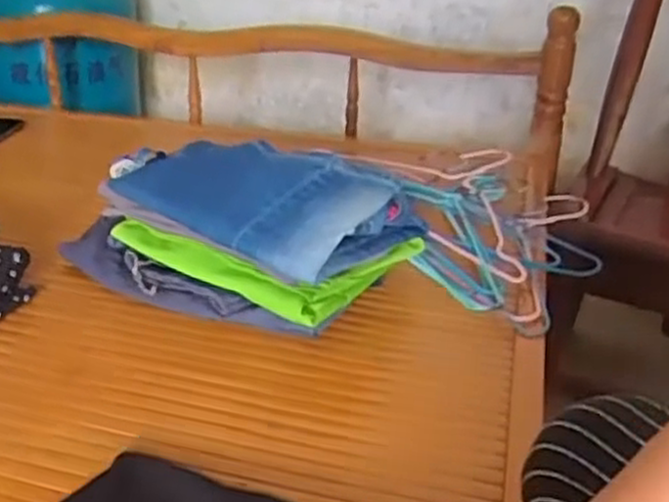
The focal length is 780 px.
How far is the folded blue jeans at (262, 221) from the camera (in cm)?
80.9
